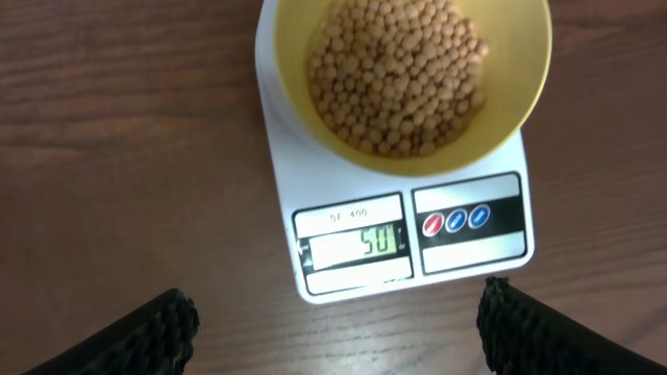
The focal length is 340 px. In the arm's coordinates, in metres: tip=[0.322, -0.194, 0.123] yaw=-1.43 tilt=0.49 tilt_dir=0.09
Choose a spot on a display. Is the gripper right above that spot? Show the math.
Display: pixel (367, 243)
Spot straight below the gripper: (329, 250)
Gap right in the image ~ 0.024 m
Gap up in the image ~ 0.004 m
Image right, in the arm's axes = (cos(yaw), sin(yaw)) = (cos(-1.43), sin(-1.43)) = (0.140, -0.990)
Image up, in the arm's axes = (-sin(yaw), cos(yaw)) = (0.990, 0.140)
Move = gap right * image right + gap up * image up = 0.024 * (0.140, -0.990) + 0.004 * (0.990, 0.140) = (0.007, -0.023) m
New position = tip + move = (0.322, -0.194) + (0.007, -0.023) = (0.329, -0.217) m
Length of the move = sqrt(0.007**2 + (-0.023)**2) = 0.024 m
Lined up (within 0.02 m)? 0.024 >= 0.02, so no
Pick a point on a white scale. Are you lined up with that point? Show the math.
White scale: pixel (388, 232)
Spot straight below the gripper: (329, 250)
Gap right in the image ~ 0.036 m
Gap up in the image ~ 0.010 m
Image right, in the arm's axes = (cos(yaw), sin(yaw)) = (cos(-1.43), sin(-1.43)) = (0.140, -0.990)
Image up, in the arm's axes = (-sin(yaw), cos(yaw)) = (0.990, 0.140)
Move = gap right * image right + gap up * image up = 0.036 * (0.140, -0.990) + 0.010 * (0.990, 0.140) = (0.015, -0.034) m
New position = tip + move = (0.322, -0.194) + (0.015, -0.034) = (0.337, -0.228) m
Length of the move = sqrt(0.015**2 + (-0.034)**2) = 0.037 m
Lined up (within 0.02 m)? 0.037 >= 0.02, so no
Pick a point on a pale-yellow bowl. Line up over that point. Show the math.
Pale-yellow bowl: pixel (513, 21)
Spot straight below the gripper: (329, 250)
Gap right in the image ~ 0.086 m
Gap up in the image ~ 0.115 m
Image right, in the arm's axes = (cos(yaw), sin(yaw)) = (cos(-1.43), sin(-1.43)) = (0.140, -0.990)
Image up, in the arm's axes = (-sin(yaw), cos(yaw)) = (0.990, 0.140)
Move = gap right * image right + gap up * image up = 0.086 * (0.140, -0.990) + 0.115 * (0.990, 0.140) = (0.126, -0.069) m
New position = tip + move = (0.322, -0.194) + (0.126, -0.069) = (0.448, -0.263) m
Length of the move = sqrt(0.126**2 + (-0.069)**2) = 0.144 m
Lined up already (within 0.02 m)? 0.144 >= 0.02, so no
